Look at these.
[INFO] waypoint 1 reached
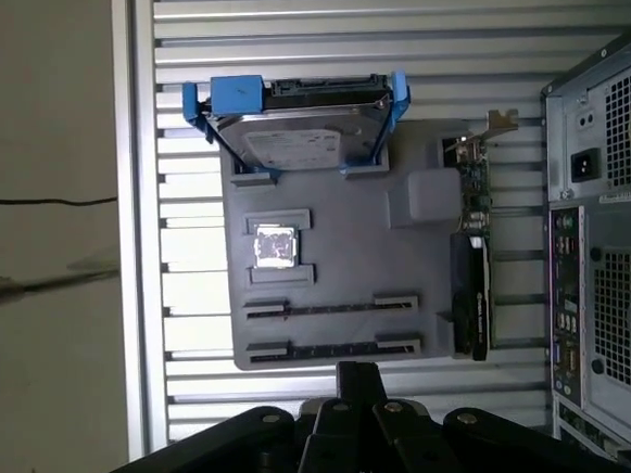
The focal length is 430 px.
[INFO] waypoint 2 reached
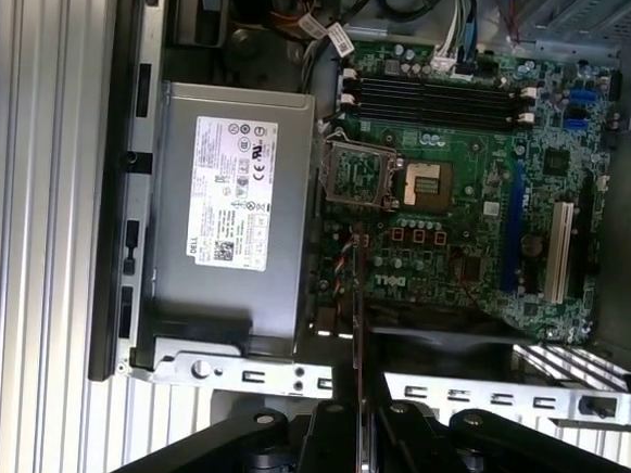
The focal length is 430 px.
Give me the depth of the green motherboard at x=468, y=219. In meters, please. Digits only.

0.368

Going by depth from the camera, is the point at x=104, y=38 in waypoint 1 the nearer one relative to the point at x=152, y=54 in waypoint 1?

No.

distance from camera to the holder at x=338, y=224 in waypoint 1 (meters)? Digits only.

0.371

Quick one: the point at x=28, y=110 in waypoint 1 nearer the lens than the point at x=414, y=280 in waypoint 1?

No.

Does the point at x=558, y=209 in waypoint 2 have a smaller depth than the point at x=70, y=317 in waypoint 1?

Yes.

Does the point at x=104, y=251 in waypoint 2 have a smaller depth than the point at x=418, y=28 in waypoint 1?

Yes.

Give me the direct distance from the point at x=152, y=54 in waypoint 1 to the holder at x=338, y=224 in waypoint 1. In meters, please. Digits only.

0.221

